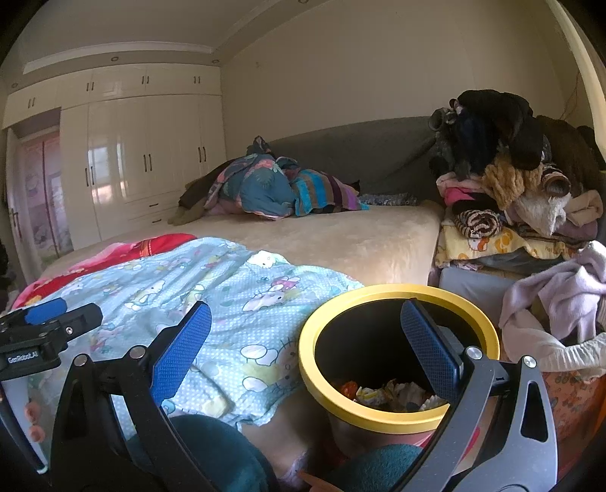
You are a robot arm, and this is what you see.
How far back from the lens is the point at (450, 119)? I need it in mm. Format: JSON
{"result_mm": 837}
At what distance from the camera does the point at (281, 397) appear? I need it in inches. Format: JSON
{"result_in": 10.3}
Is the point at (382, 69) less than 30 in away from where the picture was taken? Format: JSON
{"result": false}
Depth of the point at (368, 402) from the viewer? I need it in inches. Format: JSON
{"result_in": 13.6}
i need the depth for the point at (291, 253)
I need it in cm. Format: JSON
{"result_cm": 71.6}
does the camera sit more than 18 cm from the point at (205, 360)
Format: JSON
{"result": true}
